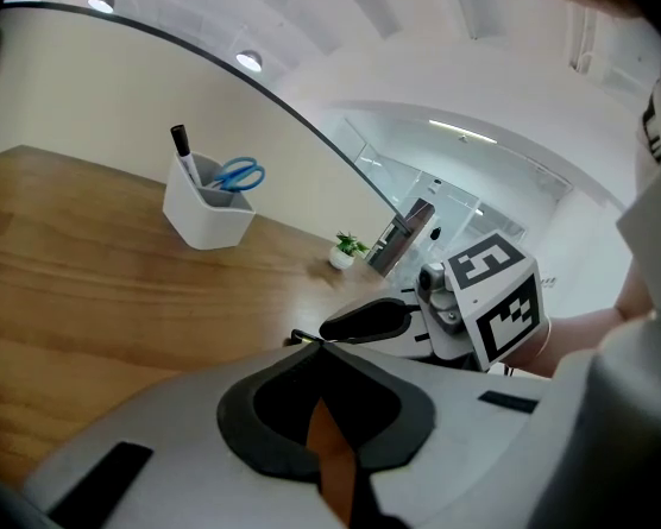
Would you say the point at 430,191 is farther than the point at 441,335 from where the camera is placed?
Yes

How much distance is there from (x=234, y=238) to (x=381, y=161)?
14.008ft

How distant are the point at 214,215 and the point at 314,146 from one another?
373mm

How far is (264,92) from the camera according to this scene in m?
0.271

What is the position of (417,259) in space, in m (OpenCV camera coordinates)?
(1.606, -0.076, 3.135)

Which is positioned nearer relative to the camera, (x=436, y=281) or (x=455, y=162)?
(x=436, y=281)

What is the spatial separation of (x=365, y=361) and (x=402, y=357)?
60mm

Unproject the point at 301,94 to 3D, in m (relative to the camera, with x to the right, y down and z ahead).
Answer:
(-0.533, -3.363, 2.659)

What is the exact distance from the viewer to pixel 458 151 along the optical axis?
8.538ft

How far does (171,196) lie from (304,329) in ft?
0.795

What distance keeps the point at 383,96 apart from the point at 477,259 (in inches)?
99.48

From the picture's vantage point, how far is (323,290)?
0.304 metres

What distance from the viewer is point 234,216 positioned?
203 millimetres

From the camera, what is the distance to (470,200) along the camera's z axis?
2.597 m

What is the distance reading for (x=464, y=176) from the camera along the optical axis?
2.578m

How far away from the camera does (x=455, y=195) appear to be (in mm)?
2743

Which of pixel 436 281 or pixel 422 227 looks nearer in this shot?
pixel 436 281

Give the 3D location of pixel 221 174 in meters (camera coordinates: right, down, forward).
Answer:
(-0.170, -0.141, 0.233)

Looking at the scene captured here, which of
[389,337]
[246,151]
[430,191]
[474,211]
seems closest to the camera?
[389,337]

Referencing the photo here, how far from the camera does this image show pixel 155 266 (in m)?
0.129

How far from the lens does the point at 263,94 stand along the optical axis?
10.75 inches

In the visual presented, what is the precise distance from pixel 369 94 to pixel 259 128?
2441mm

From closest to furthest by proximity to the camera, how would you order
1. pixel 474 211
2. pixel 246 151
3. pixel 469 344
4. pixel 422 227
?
pixel 469 344, pixel 246 151, pixel 422 227, pixel 474 211
